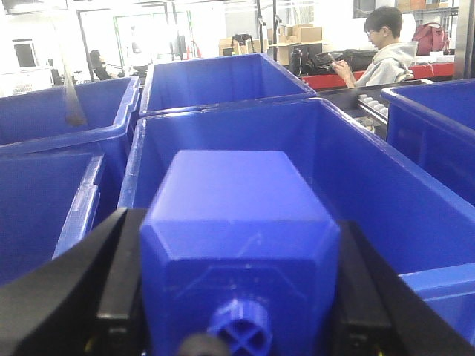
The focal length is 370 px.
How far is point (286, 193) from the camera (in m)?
0.09
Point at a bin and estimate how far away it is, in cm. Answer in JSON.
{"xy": [197, 84], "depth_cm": 111.8}
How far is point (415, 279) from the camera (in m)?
0.29
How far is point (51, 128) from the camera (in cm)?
84.8
